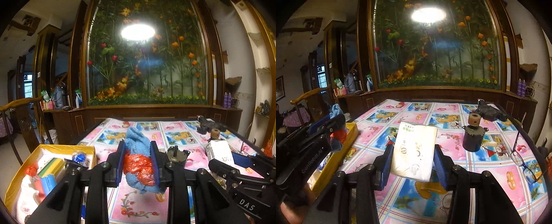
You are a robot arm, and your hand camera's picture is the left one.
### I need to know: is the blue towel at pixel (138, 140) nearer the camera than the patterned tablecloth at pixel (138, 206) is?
yes

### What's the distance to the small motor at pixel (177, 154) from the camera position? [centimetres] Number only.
24.4

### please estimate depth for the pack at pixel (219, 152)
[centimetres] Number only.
12.0

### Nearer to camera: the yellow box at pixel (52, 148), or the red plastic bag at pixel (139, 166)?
red plastic bag

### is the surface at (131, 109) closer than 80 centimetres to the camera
no

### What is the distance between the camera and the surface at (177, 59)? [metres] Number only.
1.216

